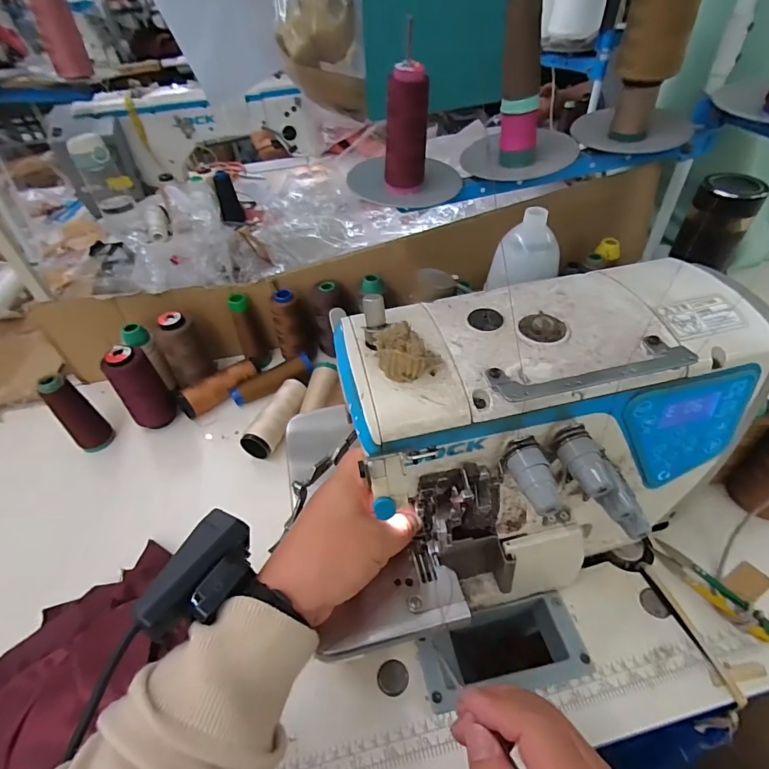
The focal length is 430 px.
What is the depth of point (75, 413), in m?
0.491
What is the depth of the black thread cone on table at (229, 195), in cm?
91.2
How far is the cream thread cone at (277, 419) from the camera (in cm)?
52.7
